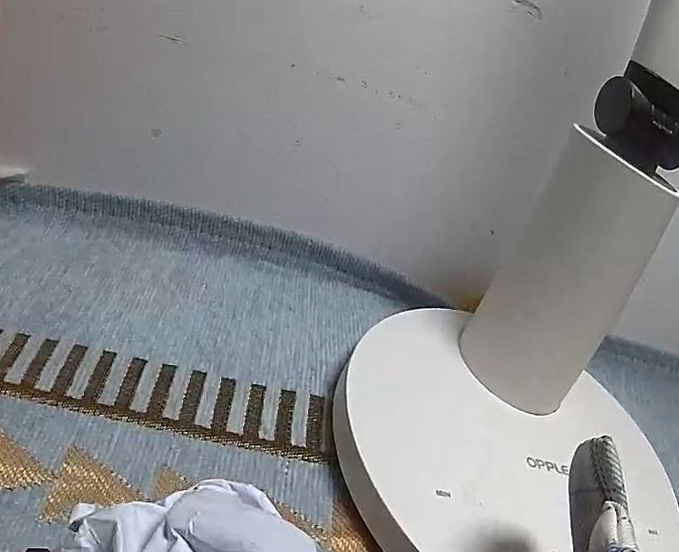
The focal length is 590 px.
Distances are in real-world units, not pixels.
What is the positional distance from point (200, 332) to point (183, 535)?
0.543 feet

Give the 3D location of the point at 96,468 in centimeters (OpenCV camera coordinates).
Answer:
(-7.9, 6.3, 17.5)

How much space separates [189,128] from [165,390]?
0.461ft

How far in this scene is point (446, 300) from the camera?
0.330 meters

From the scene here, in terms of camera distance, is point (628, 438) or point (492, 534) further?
point (628, 438)

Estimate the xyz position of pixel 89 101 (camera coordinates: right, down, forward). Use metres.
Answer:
(-0.116, -0.092, 0.269)

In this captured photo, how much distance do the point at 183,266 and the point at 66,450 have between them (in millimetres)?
129

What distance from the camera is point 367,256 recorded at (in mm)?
322

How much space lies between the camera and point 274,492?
192 mm

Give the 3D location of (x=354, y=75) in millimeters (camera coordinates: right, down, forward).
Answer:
(12, -99, 283)

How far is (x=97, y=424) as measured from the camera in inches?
7.51

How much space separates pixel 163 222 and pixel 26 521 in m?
0.186

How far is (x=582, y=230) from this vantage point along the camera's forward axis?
8.90 inches

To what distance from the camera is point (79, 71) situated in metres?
0.261

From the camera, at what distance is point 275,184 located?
0.307 metres

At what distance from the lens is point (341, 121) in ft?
0.963

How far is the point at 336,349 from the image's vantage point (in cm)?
26.8

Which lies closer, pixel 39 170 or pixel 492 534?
pixel 492 534

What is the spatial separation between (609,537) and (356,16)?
0.238 metres

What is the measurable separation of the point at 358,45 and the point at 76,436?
21.7cm
